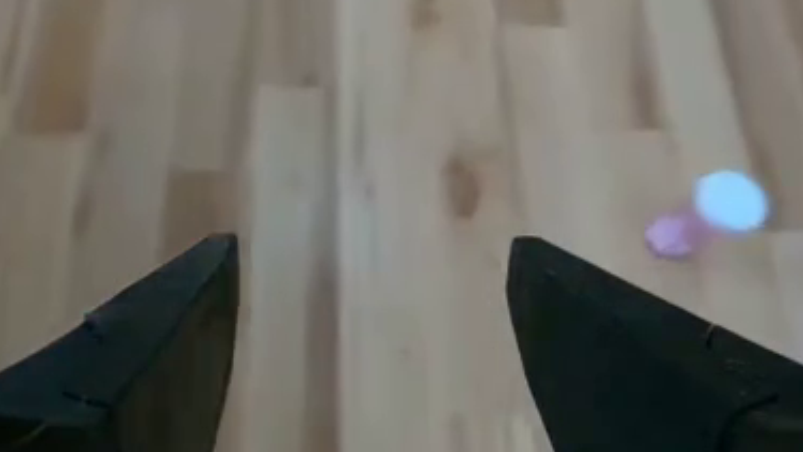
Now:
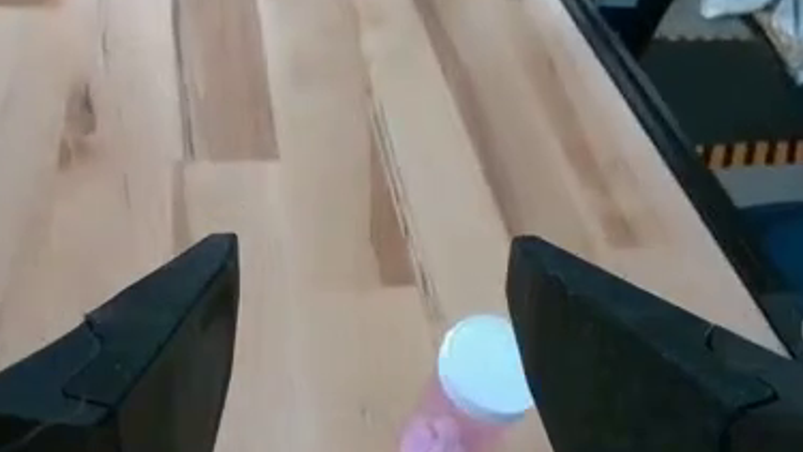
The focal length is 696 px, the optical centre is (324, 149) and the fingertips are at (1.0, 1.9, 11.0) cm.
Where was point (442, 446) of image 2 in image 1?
[678, 235]
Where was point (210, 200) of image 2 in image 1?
[521, 58]
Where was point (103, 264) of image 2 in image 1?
[458, 109]
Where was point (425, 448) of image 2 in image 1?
[665, 235]
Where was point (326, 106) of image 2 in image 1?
out of view
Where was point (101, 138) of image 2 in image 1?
[440, 4]
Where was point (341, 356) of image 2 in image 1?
[611, 174]
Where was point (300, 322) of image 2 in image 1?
[584, 150]
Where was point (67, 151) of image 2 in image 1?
[419, 14]
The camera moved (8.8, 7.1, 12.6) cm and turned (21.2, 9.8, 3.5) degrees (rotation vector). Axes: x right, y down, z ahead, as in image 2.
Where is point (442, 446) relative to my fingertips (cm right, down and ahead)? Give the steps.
Same point in image 1: (678, 235)
Lens distortion: small
With the camera's turn undone = (678, 235) rotated by (-21.2, -9.8, -3.5) degrees = (581, 485)
Parallax in x = 581 - 442 = 139 px
Pixels from centre = 581 - 324 = 257 px
Depth = (focal length * move right - pixels from centre * move ahead) / parallax = (696 * 8.8 - 257 * 12.6) / 139 = (6124.8 - 3238.2) / 139 = 2886.6 / 139 = 20.8 cm
Right of the camera = (x - centre x) * depth / focal length = (442 - 324) * 20.8 / 696 = 3.5 cm
Down from the camera = (y - centre y) * depth / focal length = (446 - 149) * 20.8 / 696 = 8.9 cm
Offset = (right, down, depth) - fingertips = (3.5, 8.9, 20.8) - (1.0, 1.9, 11.0) = (2.5, 7.0, 9.8) cm
Between the fingers? no
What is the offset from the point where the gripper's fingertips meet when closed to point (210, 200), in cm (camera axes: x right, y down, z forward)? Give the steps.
Same point in image 1: (521, 58)
Lens distortion: small
With the camera's turn undone = (521, 58) rotated by (-21.2, -9.8, -3.5) degrees = (400, 310)
Parallax in x = 400 - 210 = 190 px
Pixels from centre = 400 - 324 = 76 px
Depth = (focal length * move right - pixels from centre * move ahead) / parallax = (696 * 8.8 - 76 * 12.6) / 190 = (6124.8 - 957.6) / 190 = 5167.2 / 190 = 27.2 cm
Right of the camera = (x - centre x) * depth / focal length = (210 - 324) * 27.2 / 696 = -4.5 cm
Down from the camera = (y - centre y) * depth / focal length = (200 - 149) * 27.2 / 696 = 2.0 cm
Offset = (right, down, depth) - fingertips = (-4.5, 2.0, 27.2) - (1.0, 1.9, 11.0) = (-5.5, 0.1, 16.2) cm
Between the fingers? no
